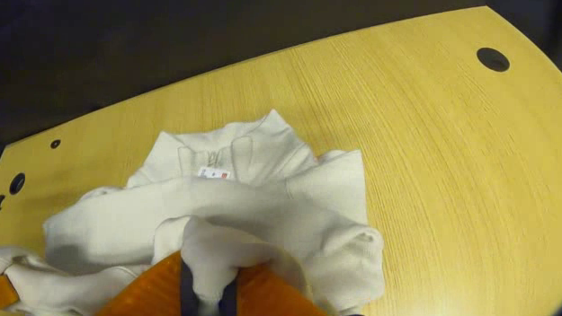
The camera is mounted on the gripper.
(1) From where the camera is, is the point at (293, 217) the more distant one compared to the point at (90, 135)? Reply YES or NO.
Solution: NO
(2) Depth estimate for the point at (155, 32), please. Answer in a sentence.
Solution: The photo places the point at (155, 32) at a depth of 0.300m.
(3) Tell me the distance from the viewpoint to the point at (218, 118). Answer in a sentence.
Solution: Seen from the camera, the point at (218, 118) lies at a depth of 0.382m.
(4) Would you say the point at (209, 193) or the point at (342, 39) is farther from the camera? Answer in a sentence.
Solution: Between the point at (209, 193) and the point at (342, 39), the one lying at greater depth is the point at (342, 39).
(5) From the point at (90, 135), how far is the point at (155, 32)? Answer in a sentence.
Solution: The 3D distance between the point at (90, 135) and the point at (155, 32) comes to 0.247m.
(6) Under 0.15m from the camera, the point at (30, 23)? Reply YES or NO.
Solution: NO
